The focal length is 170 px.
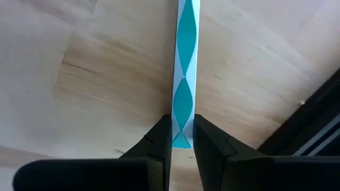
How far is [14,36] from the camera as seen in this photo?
75mm

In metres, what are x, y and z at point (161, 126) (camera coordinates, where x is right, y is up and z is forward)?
(-0.004, -0.016, 0.086)

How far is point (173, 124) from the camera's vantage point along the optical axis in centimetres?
9.4

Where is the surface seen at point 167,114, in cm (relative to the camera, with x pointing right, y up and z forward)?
(-0.1, -1.3, 10.8)

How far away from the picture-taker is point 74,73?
0.087m

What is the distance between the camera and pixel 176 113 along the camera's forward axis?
9.2 centimetres

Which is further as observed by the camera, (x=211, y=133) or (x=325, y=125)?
(x=325, y=125)

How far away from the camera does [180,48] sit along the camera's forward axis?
0.083 meters

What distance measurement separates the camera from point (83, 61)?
8.5 cm

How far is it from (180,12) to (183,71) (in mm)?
27

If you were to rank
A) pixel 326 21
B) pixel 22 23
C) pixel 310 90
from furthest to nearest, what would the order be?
1. pixel 310 90
2. pixel 326 21
3. pixel 22 23

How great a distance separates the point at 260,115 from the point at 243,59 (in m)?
0.047

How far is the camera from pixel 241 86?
107mm

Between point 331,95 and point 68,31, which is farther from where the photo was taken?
point 331,95

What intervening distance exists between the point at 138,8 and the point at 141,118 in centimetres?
6.1

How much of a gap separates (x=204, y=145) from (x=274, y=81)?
67 mm

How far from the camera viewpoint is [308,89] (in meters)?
0.117
